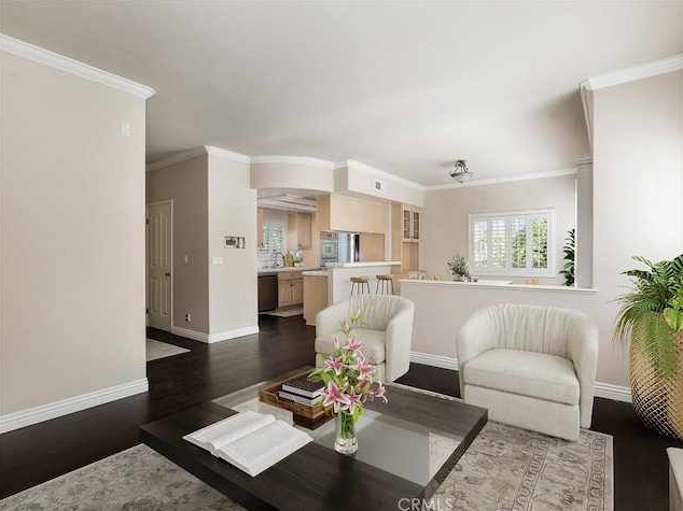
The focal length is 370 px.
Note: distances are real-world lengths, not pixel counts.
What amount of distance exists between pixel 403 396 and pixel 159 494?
4.70 ft

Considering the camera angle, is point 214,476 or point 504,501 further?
point 504,501

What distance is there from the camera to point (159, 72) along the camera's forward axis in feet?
10.2

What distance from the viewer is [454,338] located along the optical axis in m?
4.01

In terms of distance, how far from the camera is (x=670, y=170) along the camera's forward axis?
118 inches

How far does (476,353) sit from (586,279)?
1.52 meters

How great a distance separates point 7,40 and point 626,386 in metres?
5.57

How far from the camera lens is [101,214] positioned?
3.18 metres

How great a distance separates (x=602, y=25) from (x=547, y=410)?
8.64 ft

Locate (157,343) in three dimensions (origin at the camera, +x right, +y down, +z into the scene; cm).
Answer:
(-259, 124, 516)

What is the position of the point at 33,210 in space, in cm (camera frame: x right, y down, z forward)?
(-235, -35, 280)

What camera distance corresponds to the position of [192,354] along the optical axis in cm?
464

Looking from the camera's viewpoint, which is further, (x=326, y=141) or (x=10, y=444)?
(x=326, y=141)

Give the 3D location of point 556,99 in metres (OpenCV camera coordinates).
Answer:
(2.16, -1.57, 3.72)

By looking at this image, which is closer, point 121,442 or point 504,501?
point 504,501

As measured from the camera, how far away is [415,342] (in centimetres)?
427

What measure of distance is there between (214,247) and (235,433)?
3.94 m

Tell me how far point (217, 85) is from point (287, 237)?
6326 millimetres

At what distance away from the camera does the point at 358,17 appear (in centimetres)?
240

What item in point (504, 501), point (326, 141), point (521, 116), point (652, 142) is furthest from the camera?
point (326, 141)

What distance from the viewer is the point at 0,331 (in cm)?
262

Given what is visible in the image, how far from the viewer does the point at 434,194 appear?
27.2 feet

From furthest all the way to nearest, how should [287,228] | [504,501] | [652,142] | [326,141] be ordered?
[287,228], [326,141], [652,142], [504,501]
